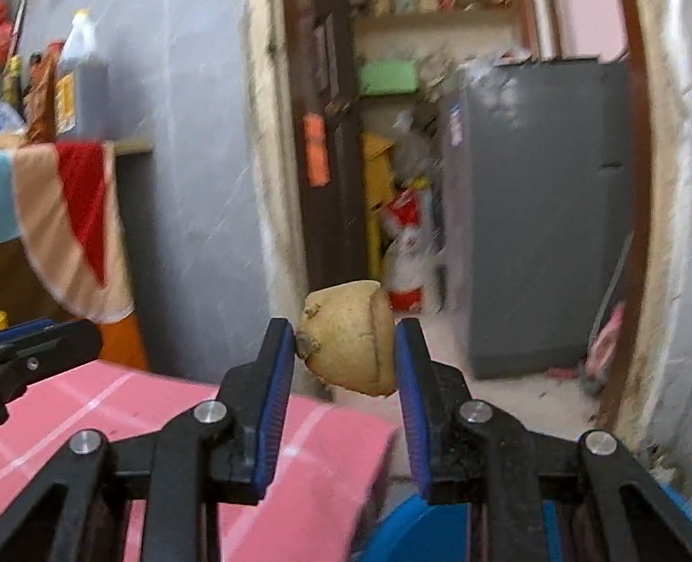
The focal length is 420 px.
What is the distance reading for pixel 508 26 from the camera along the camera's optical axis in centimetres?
159.9

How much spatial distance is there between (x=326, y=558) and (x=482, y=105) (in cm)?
95.5

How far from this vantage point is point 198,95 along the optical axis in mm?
644

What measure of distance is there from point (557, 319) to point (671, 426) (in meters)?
0.46

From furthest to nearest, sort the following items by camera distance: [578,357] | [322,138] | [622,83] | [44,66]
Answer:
[322,138] → [578,357] → [622,83] → [44,66]

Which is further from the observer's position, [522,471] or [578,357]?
[578,357]

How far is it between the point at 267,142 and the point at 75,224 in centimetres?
34.1

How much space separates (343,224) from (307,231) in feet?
2.42

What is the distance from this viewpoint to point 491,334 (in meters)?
1.09

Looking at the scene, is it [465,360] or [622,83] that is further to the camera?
[465,360]

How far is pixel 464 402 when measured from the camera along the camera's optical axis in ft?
0.27

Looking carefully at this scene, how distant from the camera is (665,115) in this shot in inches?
20.38

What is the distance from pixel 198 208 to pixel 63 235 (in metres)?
0.26

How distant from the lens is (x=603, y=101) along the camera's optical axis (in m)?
0.84

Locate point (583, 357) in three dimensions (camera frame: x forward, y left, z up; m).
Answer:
(1.071, -0.688, -0.241)

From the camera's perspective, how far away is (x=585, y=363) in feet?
3.42

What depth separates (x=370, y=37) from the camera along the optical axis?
5.586 ft

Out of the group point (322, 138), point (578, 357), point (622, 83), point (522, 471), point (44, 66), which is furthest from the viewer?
point (322, 138)

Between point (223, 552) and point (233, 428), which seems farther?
point (223, 552)

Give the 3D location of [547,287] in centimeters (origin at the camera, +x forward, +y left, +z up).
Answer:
(101.9, -53.2, -2.8)

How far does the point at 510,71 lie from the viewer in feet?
2.80

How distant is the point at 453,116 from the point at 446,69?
73.5 centimetres

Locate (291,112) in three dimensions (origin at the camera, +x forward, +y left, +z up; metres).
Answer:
(0.687, 0.096, 0.294)
